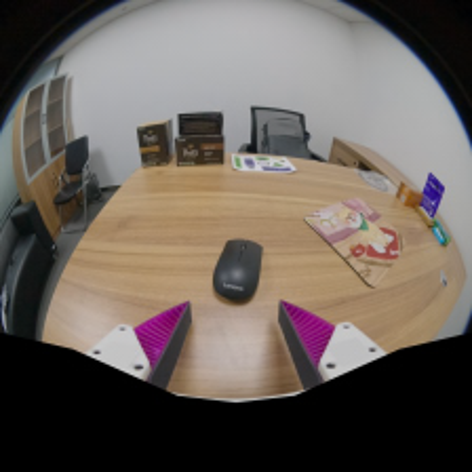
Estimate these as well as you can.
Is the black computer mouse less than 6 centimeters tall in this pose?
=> Yes.
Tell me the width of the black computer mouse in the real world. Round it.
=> Around 6 centimeters.
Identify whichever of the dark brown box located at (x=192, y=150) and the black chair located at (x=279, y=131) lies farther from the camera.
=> The black chair.
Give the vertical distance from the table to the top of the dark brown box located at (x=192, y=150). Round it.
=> Around 9 centimeters.
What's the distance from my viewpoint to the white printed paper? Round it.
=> Around 57 centimeters.
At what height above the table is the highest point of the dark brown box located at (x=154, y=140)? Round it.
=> Around 14 centimeters.
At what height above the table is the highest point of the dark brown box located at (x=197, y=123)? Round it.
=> Around 16 centimeters.
